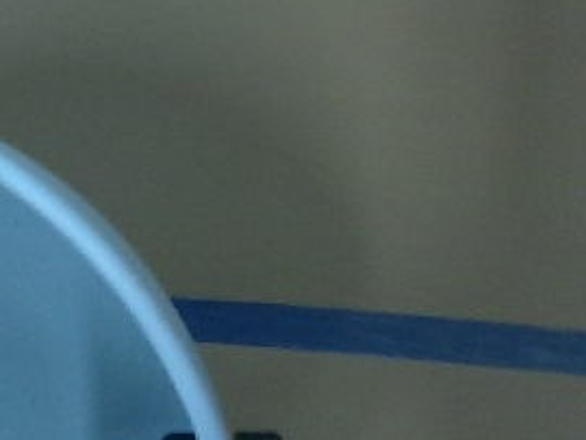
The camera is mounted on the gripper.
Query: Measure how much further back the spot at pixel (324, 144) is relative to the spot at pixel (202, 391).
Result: ~9.7 cm
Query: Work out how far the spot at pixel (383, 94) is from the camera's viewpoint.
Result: ~24.4 cm
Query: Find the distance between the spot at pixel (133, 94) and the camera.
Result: ~23.5 cm
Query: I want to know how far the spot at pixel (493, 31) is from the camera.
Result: ~24.7 cm
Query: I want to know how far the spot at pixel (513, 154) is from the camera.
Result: ~24.9 cm
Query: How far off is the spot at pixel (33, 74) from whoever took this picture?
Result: ~23.1 cm
